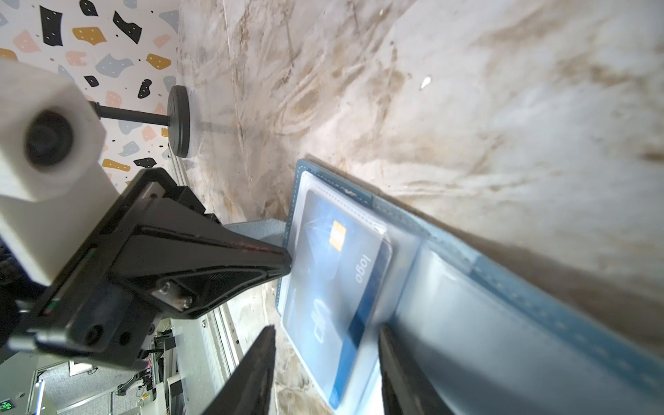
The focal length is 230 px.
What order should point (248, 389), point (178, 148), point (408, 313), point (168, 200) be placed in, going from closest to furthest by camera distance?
point (248, 389) < point (408, 313) < point (168, 200) < point (178, 148)

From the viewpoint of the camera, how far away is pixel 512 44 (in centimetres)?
6.2

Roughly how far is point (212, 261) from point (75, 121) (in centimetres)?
7.3

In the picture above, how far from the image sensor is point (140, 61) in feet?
1.53

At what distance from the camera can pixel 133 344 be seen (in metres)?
0.12

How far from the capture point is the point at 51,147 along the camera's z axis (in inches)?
3.14

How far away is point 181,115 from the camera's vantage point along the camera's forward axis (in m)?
0.37

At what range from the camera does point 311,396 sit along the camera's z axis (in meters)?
0.14

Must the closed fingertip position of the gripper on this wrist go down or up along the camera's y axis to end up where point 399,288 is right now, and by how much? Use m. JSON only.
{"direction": "up", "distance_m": 0.022}

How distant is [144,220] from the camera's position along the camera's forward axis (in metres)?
0.12

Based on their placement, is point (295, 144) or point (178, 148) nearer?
point (295, 144)

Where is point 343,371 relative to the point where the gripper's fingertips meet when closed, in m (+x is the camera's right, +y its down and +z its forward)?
(0.008, 0.018, 0.008)

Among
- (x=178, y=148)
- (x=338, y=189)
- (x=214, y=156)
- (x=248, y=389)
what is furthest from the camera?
(x=178, y=148)

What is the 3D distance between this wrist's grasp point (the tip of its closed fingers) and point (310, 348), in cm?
3.4

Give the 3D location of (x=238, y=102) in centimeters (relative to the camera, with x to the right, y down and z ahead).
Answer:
(-8.0, -8.8, 21.1)

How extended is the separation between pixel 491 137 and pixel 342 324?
0.279ft

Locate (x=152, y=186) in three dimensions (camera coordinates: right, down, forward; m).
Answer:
(-0.112, -0.011, 0.149)

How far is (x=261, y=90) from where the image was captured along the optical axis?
0.17 m

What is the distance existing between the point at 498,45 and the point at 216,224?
0.449ft

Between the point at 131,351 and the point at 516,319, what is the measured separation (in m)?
0.17

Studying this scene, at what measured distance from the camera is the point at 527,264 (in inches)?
2.40

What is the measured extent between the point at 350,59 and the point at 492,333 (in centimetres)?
11.0

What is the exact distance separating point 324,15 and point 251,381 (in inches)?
5.79

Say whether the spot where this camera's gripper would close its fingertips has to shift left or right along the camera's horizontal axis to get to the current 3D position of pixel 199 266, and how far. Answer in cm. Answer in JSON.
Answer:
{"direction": "left", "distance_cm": 6.3}

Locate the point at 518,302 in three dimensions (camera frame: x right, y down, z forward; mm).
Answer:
(50, 24, 60)

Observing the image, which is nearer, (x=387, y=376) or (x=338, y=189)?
(x=387, y=376)

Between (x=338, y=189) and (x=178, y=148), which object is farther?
(x=178, y=148)
